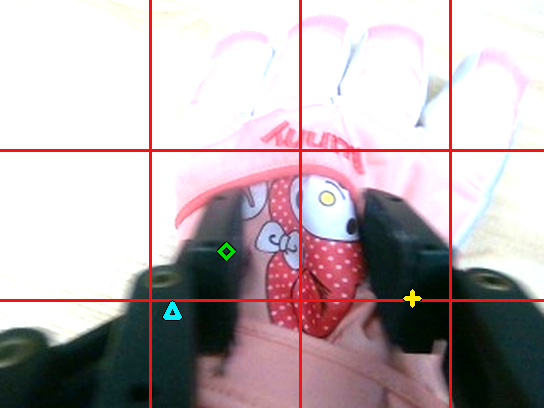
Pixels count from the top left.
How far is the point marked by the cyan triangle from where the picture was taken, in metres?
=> ~0.062 m.
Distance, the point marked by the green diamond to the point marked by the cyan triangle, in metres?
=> ~0.017 m.
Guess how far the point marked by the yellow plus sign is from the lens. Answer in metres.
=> ~0.076 m.
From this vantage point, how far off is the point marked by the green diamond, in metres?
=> ~0.075 m.
